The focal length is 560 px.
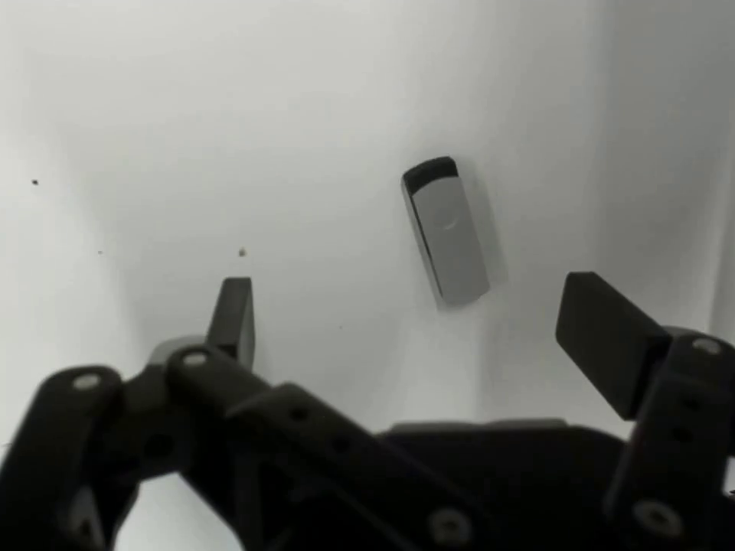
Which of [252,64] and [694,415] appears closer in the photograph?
[694,415]

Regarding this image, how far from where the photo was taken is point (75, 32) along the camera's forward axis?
0.176 m

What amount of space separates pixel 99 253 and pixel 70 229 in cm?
1.3

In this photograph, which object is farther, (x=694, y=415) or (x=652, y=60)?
(x=652, y=60)

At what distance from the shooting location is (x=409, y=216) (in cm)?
21.1

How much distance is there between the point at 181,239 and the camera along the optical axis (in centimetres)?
20.6

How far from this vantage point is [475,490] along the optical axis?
0.078 m

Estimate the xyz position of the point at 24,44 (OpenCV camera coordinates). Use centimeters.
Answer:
(-11.1, -7.5, 17.5)

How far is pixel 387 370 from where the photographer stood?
0.237m

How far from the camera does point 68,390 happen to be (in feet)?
0.317

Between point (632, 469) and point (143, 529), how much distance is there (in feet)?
0.829

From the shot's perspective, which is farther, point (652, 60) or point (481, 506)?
point (652, 60)

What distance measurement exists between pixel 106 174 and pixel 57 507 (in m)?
0.148

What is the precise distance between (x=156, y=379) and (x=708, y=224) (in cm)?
21.0

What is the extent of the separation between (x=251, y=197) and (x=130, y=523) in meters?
0.174

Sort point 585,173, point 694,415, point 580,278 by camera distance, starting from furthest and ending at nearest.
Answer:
point 585,173 → point 580,278 → point 694,415

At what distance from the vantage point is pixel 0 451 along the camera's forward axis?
236mm

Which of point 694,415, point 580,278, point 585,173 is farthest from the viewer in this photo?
point 585,173

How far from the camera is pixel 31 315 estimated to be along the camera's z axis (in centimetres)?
21.2

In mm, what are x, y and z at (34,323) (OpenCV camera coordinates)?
(-132, 19, 213)

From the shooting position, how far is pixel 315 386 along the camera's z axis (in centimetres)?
23.7

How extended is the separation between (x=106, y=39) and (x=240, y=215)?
72 millimetres

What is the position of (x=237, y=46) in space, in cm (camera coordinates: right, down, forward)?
(-4.3, -7.6, 18.3)
